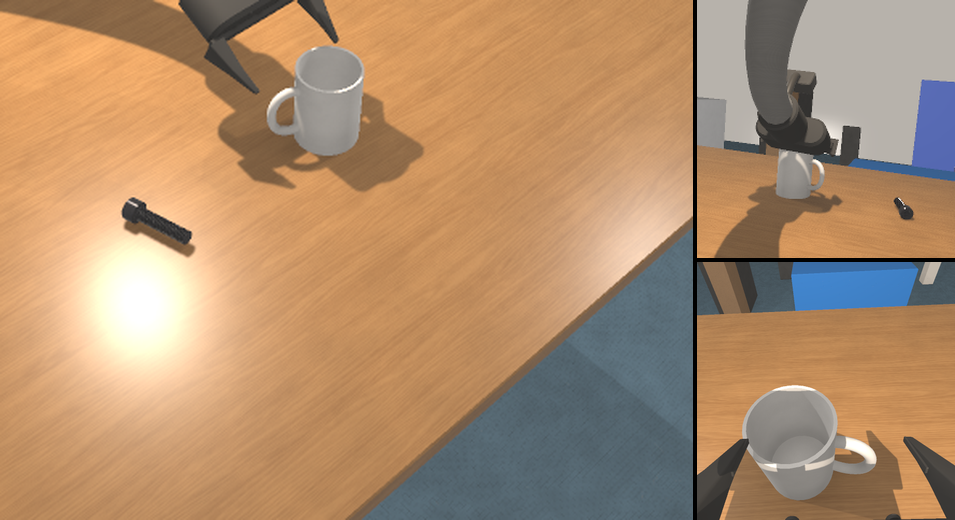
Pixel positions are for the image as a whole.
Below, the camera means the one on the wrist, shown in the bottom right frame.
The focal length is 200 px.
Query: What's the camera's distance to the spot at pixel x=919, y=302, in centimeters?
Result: 199.7
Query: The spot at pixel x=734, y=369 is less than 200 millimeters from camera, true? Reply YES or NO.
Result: NO
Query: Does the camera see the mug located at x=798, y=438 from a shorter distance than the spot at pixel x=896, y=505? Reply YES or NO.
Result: NO
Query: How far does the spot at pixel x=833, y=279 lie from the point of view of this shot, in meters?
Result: 1.180
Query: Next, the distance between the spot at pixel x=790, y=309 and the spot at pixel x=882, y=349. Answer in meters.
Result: 1.787
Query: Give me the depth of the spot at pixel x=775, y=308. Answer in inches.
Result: 77.2
